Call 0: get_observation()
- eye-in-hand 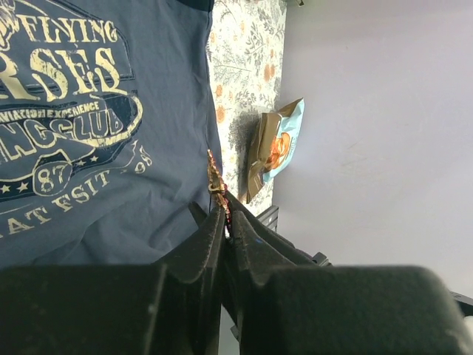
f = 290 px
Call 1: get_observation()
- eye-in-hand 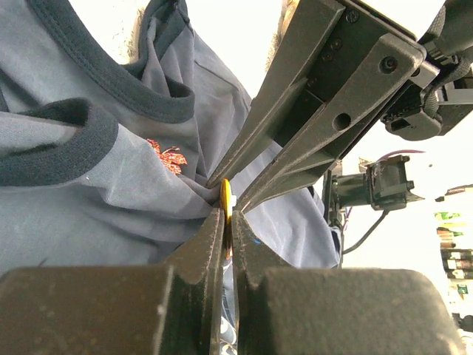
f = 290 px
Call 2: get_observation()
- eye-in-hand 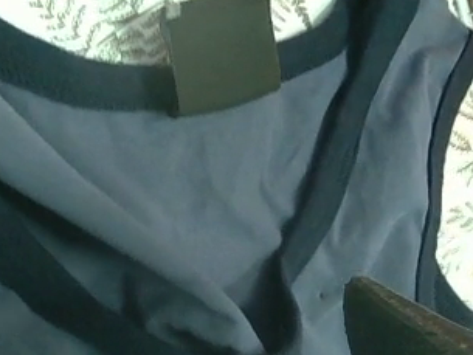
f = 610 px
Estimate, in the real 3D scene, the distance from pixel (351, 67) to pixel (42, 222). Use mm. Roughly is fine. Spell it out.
one hundred forty-three millimetres
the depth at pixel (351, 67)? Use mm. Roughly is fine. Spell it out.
two hundred forty-eight millimetres
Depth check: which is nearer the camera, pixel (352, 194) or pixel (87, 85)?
pixel (87, 85)
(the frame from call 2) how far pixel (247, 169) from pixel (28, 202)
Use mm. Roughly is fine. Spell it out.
eighty-five millimetres
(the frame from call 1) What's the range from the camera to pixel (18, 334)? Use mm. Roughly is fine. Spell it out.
twenty-nine millimetres
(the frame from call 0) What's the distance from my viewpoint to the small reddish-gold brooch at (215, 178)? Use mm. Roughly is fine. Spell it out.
one hundred fifty-two millimetres
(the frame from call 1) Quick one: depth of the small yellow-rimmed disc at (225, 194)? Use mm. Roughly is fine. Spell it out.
one hundred forty-six millimetres
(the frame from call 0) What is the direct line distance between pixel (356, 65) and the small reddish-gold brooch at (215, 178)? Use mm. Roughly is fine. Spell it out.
seven hundred five millimetres
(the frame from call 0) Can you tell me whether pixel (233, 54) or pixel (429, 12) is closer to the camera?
pixel (233, 54)
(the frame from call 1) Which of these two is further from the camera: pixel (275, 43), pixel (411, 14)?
pixel (275, 43)
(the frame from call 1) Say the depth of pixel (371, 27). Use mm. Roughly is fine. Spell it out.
one hundred thirty-nine millimetres
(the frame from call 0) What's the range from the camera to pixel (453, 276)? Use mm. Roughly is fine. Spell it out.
seven hundred two millimetres
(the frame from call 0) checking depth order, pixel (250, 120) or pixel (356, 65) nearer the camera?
pixel (250, 120)
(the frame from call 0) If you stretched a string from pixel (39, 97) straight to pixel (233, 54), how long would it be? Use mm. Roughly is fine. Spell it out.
three hundred sixty-six millimetres
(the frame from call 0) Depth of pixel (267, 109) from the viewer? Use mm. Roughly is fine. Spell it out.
seven hundred ten millimetres
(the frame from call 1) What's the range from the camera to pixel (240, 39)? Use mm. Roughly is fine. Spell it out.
three hundred fifty millimetres
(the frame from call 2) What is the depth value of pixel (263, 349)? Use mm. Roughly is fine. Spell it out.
one hundred ninety-two millimetres
